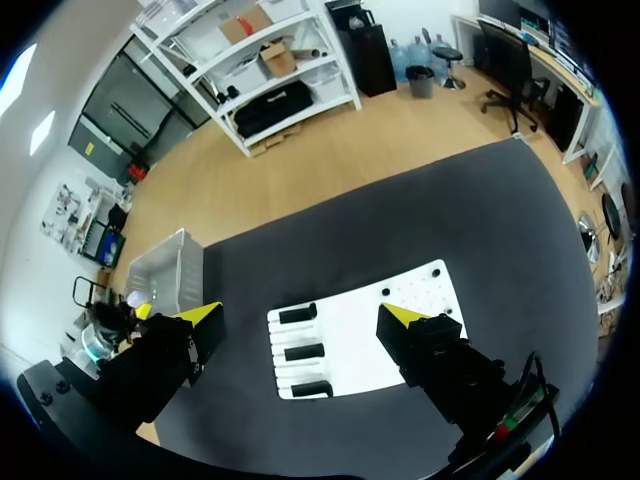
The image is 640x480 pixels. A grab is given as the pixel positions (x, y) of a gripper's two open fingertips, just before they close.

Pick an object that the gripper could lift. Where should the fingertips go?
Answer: [[299, 303], [304, 328]]

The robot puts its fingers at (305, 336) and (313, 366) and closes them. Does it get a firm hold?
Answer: Yes

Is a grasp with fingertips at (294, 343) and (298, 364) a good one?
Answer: Yes

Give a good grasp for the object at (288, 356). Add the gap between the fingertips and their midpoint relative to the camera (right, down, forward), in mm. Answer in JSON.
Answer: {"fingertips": [[306, 338], [311, 364]], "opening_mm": 42, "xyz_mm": [1, 179, 284]}

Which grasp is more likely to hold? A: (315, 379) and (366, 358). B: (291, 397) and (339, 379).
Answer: B

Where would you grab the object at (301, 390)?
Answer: [[314, 374], [314, 400]]

